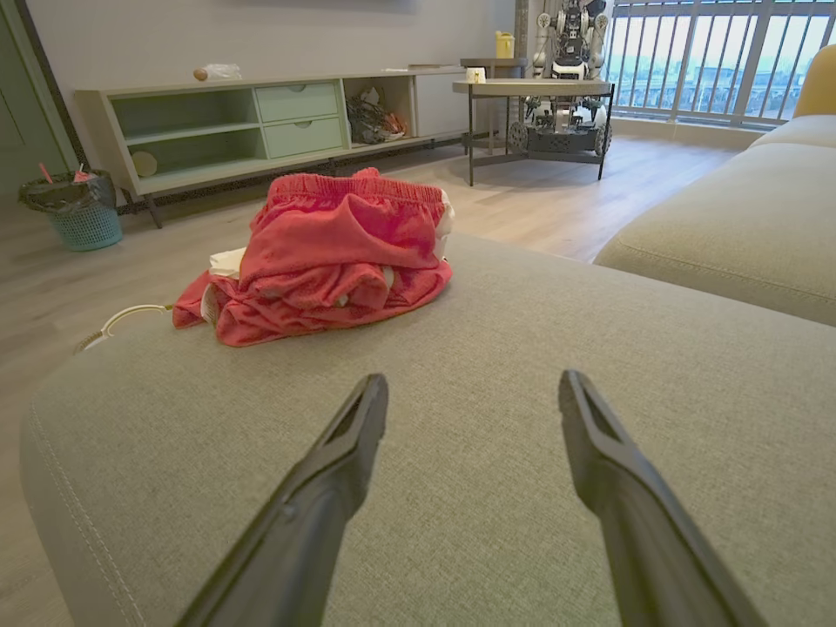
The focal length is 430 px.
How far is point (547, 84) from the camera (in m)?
2.025
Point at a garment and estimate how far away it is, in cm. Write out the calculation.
Position in the image: (343, 266)
Edge pixels: (296, 174), (324, 329)
Size in pixels = √((324 − 296)² + (329 − 174)²) = 158 px
Physical size ≈ 12.0 cm
Distance from the camera = focal length × physical size / size in pixels = 430 × 12.0 / 158 = 32.7 cm
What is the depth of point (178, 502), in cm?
23.9
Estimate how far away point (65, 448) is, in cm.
28.8
